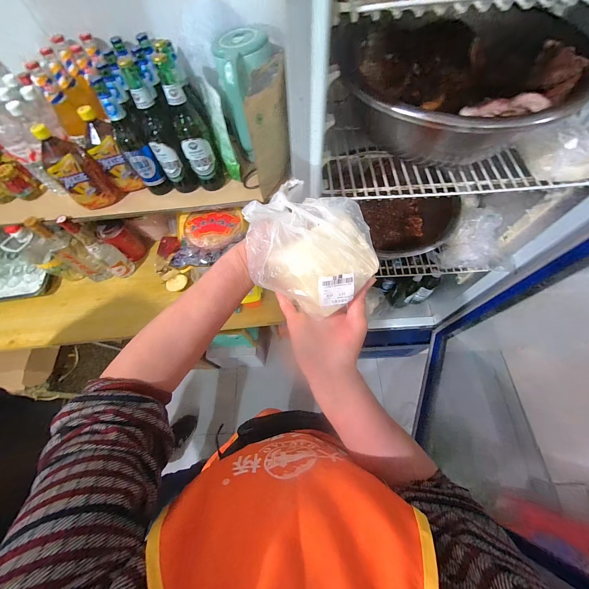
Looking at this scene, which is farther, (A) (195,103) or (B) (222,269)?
(A) (195,103)

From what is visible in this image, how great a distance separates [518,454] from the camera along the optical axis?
3.872 feet

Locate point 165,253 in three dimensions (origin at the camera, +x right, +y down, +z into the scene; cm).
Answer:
(-44.7, -14.0, 89.4)

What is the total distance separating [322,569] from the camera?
0.645 feet

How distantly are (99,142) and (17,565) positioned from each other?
0.778 meters

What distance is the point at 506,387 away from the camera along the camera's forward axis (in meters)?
1.253

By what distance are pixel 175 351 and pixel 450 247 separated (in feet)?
2.317

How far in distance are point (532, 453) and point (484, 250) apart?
113.5 cm

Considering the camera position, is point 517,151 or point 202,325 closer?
point 202,325

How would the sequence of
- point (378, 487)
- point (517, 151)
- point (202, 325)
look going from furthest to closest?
1. point (517, 151)
2. point (202, 325)
3. point (378, 487)

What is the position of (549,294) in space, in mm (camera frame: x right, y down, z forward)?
(1192, -1, 1208)

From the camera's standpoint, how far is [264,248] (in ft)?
0.968

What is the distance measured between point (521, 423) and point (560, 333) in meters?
0.468

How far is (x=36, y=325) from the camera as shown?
887 millimetres

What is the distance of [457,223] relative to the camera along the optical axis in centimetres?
66.7

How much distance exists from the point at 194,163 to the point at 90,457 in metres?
0.642

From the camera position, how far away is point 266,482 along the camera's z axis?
0.280 metres

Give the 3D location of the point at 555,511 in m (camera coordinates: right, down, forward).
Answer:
(0.999, 0.828, 0.989)

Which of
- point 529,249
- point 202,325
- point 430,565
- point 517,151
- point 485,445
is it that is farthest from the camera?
point 485,445

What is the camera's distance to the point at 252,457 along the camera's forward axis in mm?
326

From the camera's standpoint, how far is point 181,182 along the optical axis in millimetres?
709

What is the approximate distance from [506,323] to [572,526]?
0.825m
